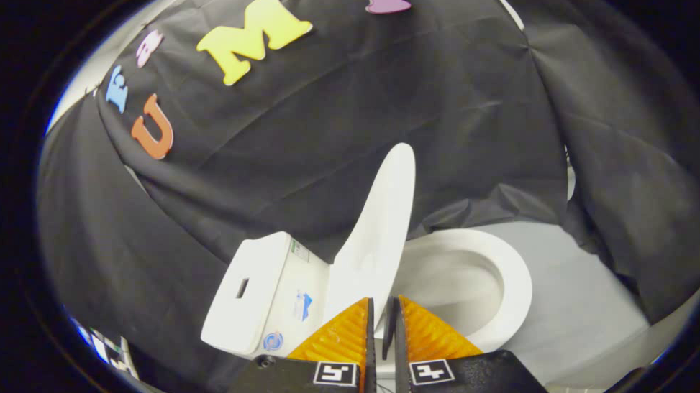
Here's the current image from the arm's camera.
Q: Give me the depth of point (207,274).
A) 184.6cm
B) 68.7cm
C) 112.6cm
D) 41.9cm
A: C
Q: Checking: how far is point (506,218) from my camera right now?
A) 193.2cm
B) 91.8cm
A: B
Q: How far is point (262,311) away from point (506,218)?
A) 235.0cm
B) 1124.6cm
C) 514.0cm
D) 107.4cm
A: D
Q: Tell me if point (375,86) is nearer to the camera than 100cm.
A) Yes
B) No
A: A
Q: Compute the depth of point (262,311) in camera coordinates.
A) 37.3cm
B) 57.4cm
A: A
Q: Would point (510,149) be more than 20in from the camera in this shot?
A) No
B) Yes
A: B
